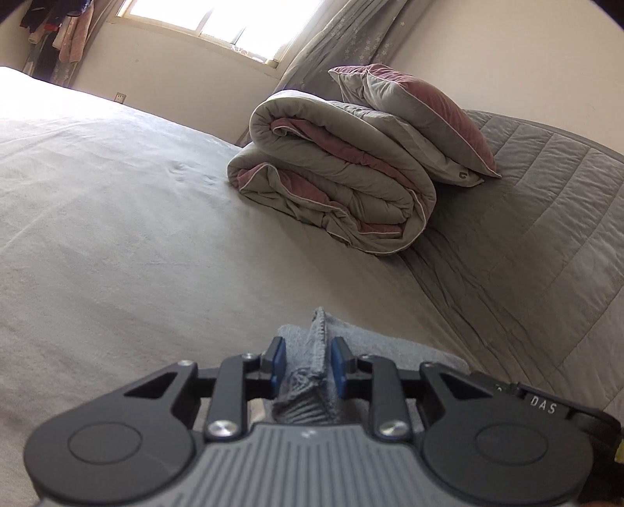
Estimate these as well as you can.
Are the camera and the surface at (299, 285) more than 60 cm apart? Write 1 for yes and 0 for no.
0

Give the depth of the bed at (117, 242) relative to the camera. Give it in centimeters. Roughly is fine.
28

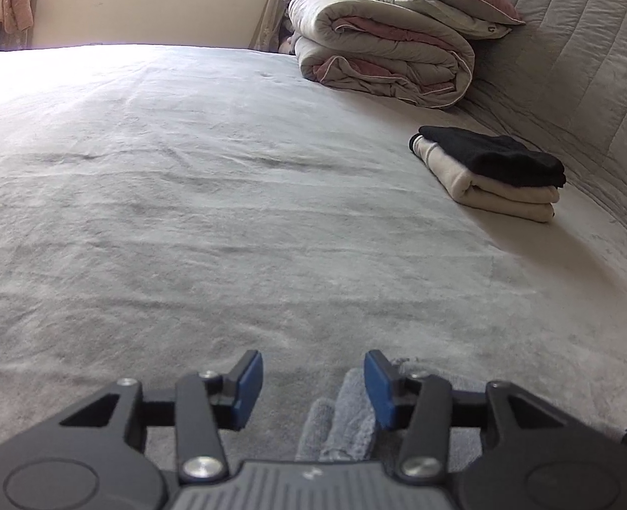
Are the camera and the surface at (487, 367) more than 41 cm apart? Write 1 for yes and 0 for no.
0

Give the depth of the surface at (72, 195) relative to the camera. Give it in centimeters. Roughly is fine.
28

